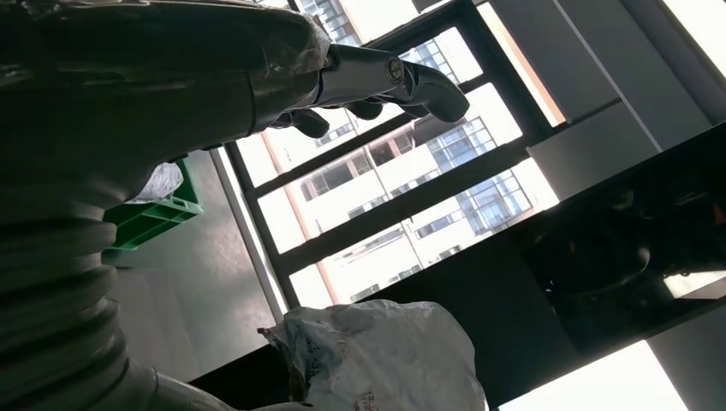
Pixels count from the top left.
> Not the pixel distance, the real one: how far is point (681, 271) from point (698, 272)? (Unit: centimetres)
1.2 cm
> Please determine how far apart point (699, 268) and point (633, 202) are.
1. 7.2 cm
2. 14.0 cm
1
> Compute the depth of point (633, 202) in camera coordinates.
1. 19.9 cm
2. 32.7 cm
3. 7.4 cm
4. 12.1 cm
2
> I need to know: is point (547, 330) over 20 cm from the camera?
1. Yes
2. No
1
> In this photo, does point (698, 272) lie less than 70 cm from the point the shot was taken from?
1. Yes
2. No
1
